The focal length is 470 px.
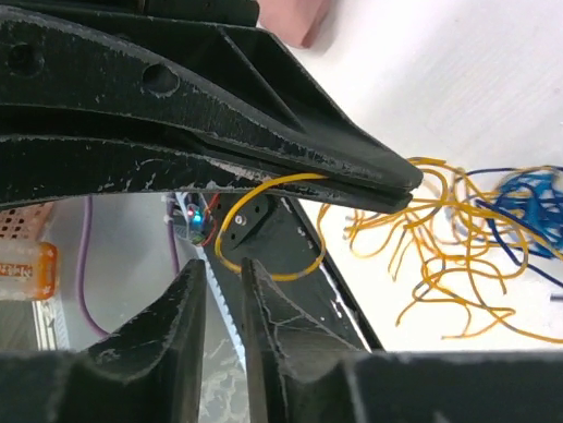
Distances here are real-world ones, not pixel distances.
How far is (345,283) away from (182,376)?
315 millimetres

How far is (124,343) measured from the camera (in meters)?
0.08

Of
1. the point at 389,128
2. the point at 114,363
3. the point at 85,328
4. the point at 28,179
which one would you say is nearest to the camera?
the point at 114,363

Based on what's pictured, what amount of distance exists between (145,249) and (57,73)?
1.627 ft

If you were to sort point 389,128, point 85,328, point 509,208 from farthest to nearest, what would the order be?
point 85,328 > point 389,128 > point 509,208

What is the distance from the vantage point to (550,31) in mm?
301

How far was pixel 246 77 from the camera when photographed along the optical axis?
0.492 ft

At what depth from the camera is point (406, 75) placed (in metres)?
0.36

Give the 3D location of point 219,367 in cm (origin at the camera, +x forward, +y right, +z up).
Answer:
(45.5, -6.1, -15.3)

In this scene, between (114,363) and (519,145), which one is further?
(519,145)

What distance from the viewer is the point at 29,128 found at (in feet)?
0.38

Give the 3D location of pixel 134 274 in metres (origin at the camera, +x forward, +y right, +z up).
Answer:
(0.595, -0.192, -0.082)

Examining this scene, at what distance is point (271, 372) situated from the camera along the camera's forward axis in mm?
62

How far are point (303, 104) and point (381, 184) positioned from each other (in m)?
0.04

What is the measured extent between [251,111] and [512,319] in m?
0.23

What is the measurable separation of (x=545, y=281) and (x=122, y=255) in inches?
19.63

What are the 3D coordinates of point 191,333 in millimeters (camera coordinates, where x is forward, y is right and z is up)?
(89, -17, -23)

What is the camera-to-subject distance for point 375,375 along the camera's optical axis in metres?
0.03

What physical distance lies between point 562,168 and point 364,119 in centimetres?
14.5

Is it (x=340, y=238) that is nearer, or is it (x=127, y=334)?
(x=127, y=334)

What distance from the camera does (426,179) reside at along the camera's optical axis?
1.125 ft

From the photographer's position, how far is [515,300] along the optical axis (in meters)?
0.29

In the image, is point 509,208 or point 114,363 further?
point 509,208
